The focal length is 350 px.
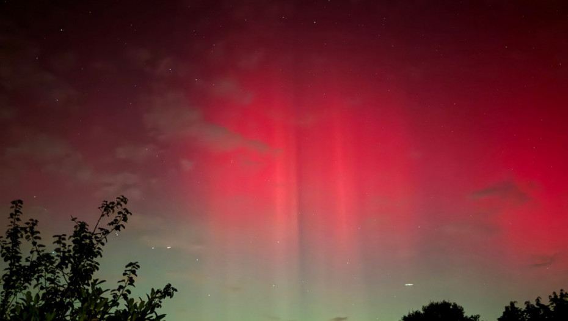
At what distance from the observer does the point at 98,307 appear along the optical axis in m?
5.43

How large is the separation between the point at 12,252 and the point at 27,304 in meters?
3.18

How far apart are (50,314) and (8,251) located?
4.37 m

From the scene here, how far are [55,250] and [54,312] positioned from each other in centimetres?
347

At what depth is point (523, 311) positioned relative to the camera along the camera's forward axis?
37.6 m

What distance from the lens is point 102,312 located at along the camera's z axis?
547 centimetres

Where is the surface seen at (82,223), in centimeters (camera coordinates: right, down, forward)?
(-470, 146, 808)

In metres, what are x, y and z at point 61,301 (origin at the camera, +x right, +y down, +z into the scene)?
(-4.35, 2.75, 6.78)

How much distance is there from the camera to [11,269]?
795 cm

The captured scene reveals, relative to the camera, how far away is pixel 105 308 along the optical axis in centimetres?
561

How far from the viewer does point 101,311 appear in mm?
5477

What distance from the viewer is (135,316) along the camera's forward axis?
555 centimetres

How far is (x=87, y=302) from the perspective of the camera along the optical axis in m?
5.36

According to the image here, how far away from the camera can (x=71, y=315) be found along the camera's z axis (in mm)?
5672

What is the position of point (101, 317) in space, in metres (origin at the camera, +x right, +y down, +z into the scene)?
(-2.86, 2.46, 5.45)

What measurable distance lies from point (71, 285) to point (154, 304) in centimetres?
277
